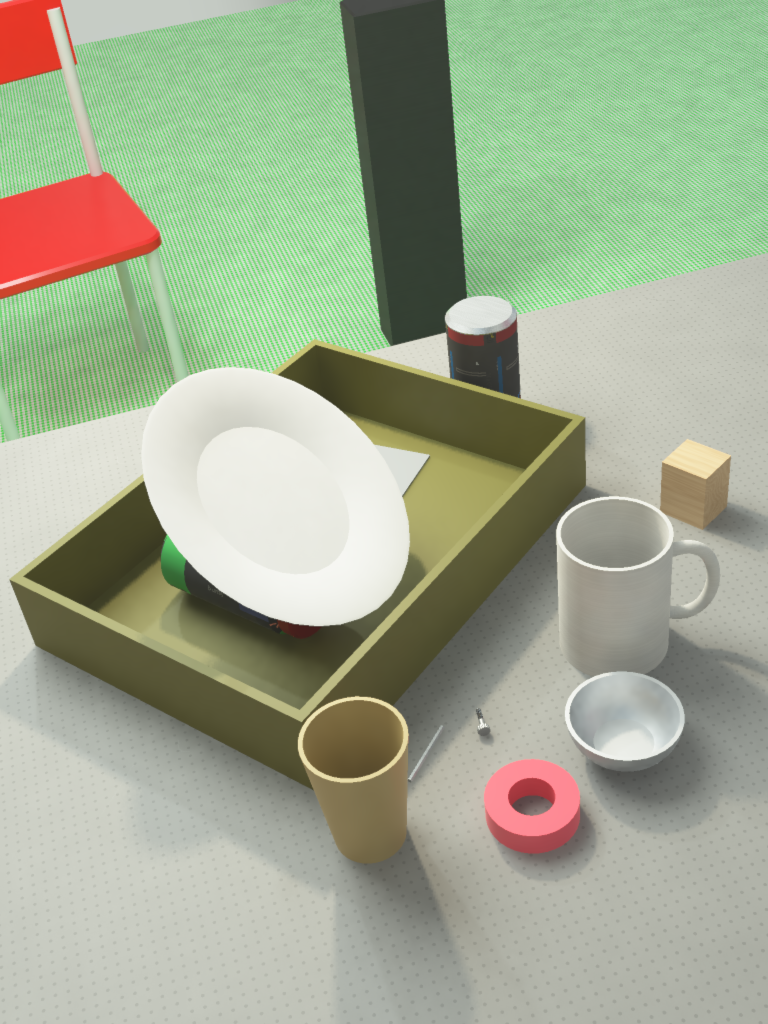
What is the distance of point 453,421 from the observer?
117.9cm

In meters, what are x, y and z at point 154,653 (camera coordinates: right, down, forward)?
(-0.169, 0.104, 0.924)

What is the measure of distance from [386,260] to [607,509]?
76.71 inches

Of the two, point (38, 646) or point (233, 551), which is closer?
point (233, 551)

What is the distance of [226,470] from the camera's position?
0.983m

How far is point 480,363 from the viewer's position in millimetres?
1151

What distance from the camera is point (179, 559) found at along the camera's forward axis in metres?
1.028

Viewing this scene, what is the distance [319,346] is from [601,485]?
30.9cm

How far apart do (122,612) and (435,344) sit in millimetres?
478

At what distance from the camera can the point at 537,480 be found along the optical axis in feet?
3.434

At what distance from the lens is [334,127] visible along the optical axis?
406.6cm

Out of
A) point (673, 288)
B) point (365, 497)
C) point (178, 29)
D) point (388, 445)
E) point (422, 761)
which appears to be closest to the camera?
point (422, 761)

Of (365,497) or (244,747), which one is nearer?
(244,747)

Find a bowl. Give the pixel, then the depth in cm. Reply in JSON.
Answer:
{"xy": [624, 720], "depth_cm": 91.3}

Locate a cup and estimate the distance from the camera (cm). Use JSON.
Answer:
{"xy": [358, 752], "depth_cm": 85.4}

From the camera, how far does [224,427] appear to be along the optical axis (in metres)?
1.005

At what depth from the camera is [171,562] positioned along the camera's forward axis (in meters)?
1.033

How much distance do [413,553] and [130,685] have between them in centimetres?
26.5

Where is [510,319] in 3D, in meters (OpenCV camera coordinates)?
(0.115, -0.175, 1.141)
